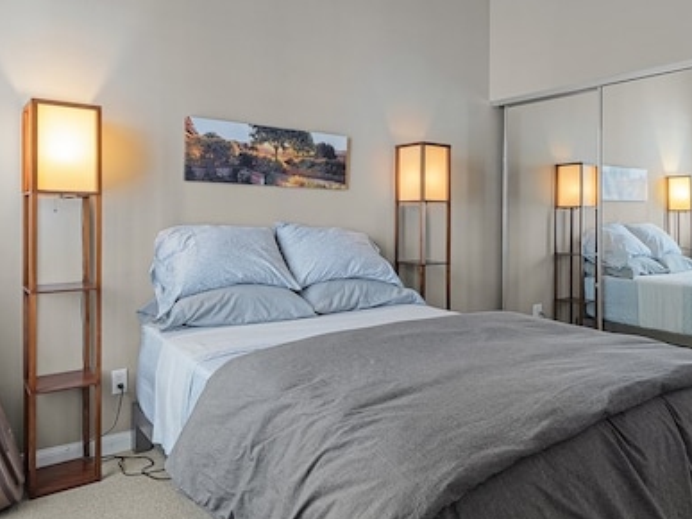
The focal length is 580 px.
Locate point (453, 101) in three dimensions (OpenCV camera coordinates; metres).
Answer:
(0.82, -1.21, 4.35)

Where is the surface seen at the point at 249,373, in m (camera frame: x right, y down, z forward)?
(-0.31, 0.36, 1.90)

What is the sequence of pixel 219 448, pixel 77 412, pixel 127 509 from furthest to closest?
pixel 77 412 > pixel 127 509 > pixel 219 448

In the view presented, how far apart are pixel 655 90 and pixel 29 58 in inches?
140

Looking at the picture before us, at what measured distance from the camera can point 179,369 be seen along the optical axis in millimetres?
2344

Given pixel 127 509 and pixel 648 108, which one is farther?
pixel 648 108

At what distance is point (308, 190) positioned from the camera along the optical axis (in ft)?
11.9

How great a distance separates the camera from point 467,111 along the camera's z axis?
14.6 ft

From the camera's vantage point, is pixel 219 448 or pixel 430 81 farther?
pixel 430 81

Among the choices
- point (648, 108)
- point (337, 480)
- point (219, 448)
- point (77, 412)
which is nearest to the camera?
point (337, 480)

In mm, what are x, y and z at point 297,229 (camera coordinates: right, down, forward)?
(-278, -174, 3355)

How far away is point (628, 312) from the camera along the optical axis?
3.87m

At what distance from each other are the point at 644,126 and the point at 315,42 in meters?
2.19

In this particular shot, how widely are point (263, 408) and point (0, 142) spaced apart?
1.87 metres

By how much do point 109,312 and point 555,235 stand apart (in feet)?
10.1

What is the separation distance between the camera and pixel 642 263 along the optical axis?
379 cm

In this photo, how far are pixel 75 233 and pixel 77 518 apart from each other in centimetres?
128

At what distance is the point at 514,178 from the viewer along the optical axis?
15.0 feet

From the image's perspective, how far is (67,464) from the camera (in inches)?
109

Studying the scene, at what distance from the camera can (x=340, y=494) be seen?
129 centimetres

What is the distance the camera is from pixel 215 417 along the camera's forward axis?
6.16 ft

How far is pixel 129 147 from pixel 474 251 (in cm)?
269

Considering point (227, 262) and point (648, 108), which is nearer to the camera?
point (227, 262)
